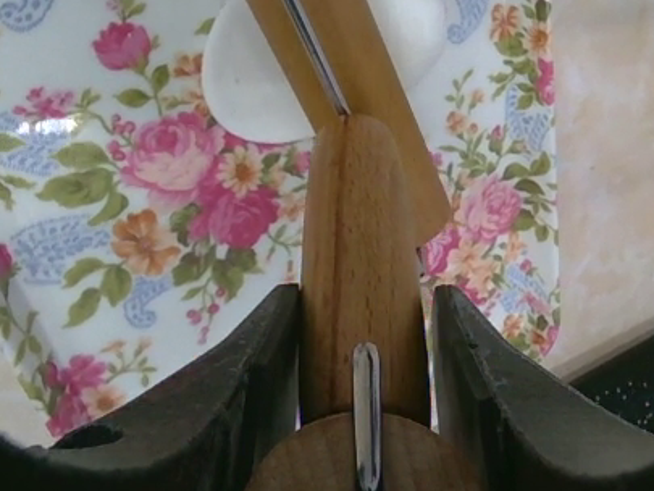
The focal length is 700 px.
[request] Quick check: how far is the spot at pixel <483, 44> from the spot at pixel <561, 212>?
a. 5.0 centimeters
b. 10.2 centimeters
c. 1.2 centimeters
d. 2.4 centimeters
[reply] b
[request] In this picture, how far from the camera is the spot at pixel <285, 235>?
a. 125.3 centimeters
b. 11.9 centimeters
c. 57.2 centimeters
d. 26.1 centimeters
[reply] d
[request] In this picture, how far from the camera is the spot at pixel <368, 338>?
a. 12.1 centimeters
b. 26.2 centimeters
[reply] a
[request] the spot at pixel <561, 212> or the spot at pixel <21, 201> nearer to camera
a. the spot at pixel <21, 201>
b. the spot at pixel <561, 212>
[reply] a
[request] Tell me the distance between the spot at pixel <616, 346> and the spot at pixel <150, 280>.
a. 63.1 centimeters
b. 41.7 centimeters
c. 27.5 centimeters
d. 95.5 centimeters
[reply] c
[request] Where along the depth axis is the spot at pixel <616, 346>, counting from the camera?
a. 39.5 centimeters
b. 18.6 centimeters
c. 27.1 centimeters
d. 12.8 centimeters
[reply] a
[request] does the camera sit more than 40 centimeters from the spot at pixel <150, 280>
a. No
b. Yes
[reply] a
